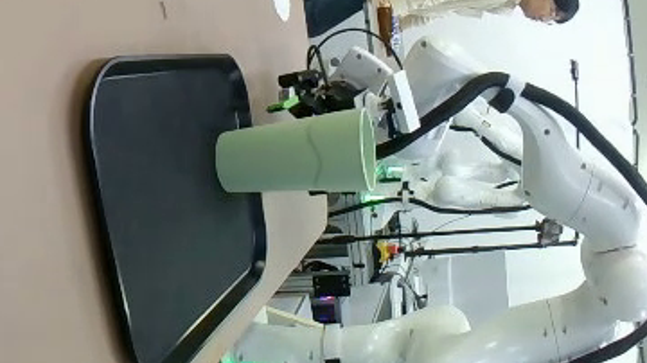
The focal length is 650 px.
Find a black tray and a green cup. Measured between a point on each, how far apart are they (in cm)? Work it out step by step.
Black tray: at (184, 241), depth: about 59.7 cm
Green cup: at (315, 153), depth: about 63.0 cm
Gap in the image plane: about 15.0 cm
Depth gap = 63.0 - 59.7 = 3.3 cm
Distance = sqrt(gap in the image plane^2 + depth gap^2) = sqrt(15.0^2 + 3.3^2) = 15.4 cm
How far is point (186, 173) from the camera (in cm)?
60.2
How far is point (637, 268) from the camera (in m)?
0.90
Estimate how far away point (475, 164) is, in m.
2.75
